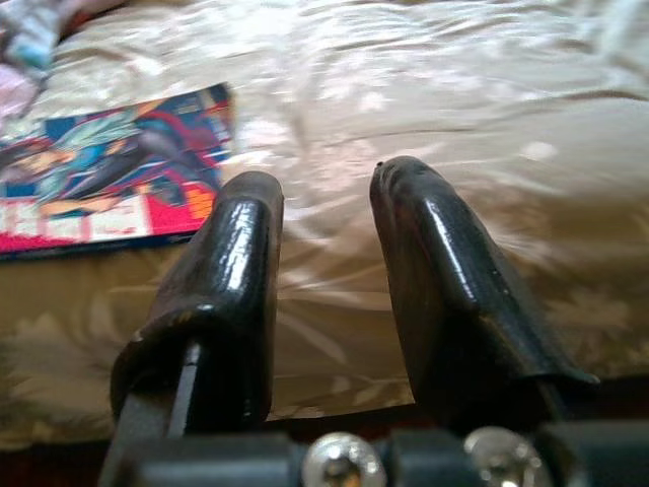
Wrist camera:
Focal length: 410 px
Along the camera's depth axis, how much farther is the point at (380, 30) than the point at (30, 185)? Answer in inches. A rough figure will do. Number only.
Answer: 5
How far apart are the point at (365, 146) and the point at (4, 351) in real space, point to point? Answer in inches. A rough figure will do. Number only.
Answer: 12
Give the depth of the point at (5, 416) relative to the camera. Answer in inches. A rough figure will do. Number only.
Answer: 14
